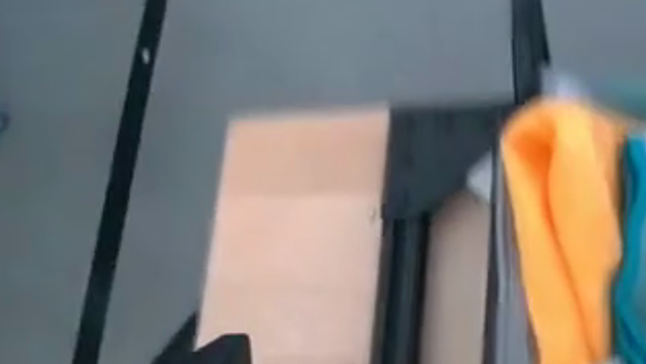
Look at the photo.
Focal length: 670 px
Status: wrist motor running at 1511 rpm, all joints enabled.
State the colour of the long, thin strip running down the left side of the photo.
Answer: Black
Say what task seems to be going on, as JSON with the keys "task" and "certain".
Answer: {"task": "possibly handling or hanging cloths", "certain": false}
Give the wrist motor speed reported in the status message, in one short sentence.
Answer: The wrist motor is running at 1511 rpm.
How far apart are the yellow-orange towel at <570, 276> and the point at <210, 46> in real space, point to point?
Answer: around 1.5 m
For this photo, is the yellow-orange towel at <570, 276> or the point at <25, 17> closer to the camera?
Answer: the yellow-orange towel at <570, 276>
How far apart are the point at <13, 99> and the point at <533, 288> in real space, point to point?
Answer: around 1.9 m
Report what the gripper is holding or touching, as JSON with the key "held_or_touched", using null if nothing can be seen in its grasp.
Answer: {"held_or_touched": null}
